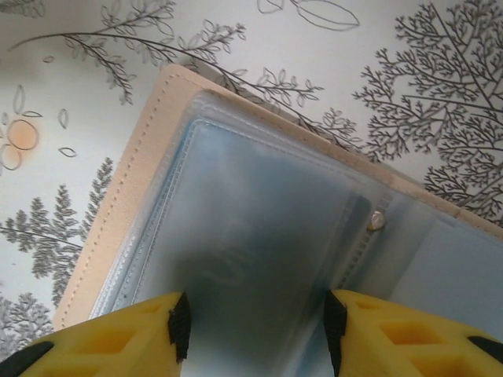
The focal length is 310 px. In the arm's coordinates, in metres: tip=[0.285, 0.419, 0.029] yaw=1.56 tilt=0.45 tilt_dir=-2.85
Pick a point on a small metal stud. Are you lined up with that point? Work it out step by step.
Small metal stud: at (377, 221)
Spot straight below the gripper: (257, 305)
Gap right in the image: about 0.036 m
Gap up in the image: about 0.025 m
Image right, in the arm's axes = (cos(yaw), sin(yaw)) = (cos(1.56), sin(1.56)) = (0.011, 1.000)
Image up, in the arm's axes = (-sin(yaw), cos(yaw)) = (-1.000, 0.011)
Move = gap right * image right + gap up * image up = 0.036 * (0.011, 1.000) + 0.025 * (-1.000, 0.011) = (-0.025, 0.036) m
Target = tip + move = (0.285, 0.419) + (-0.025, 0.036) = (0.260, 0.455) m
Distance to move = sqrt((-0.025)^2 + 0.036^2) = 0.044 m
Lined up (within 0.02 m)? 0.044 >= 0.02, so no
